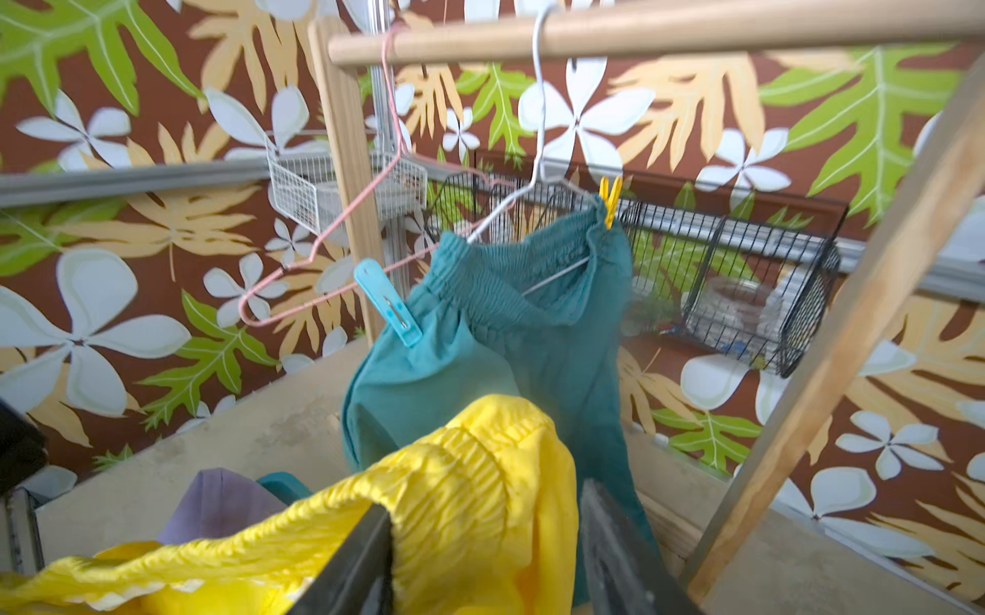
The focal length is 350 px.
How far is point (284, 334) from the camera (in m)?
0.788
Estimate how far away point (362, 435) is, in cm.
21.0
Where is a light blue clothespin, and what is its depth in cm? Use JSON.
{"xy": [371, 278], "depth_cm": 19.8}
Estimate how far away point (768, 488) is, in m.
0.243
